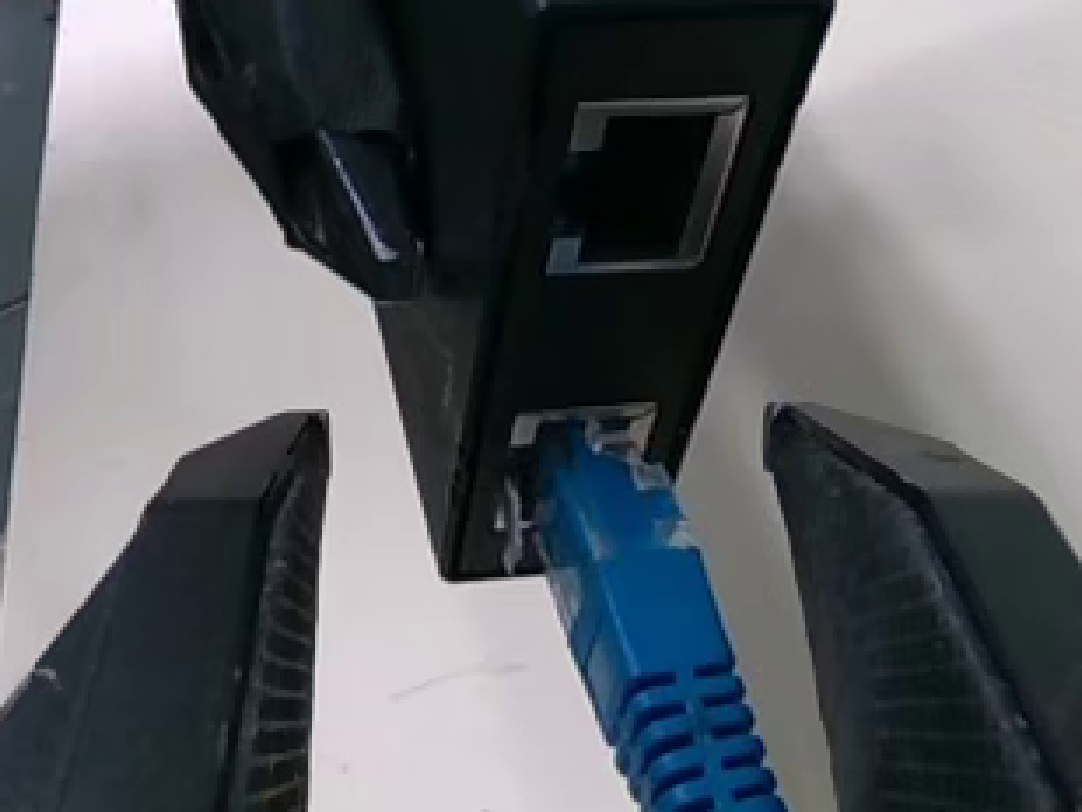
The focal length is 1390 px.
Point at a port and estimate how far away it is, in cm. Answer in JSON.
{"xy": [649, 162], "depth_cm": 10.2}
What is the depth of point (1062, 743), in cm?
6.2
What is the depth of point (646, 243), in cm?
10.7
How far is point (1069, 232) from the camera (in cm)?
24.0
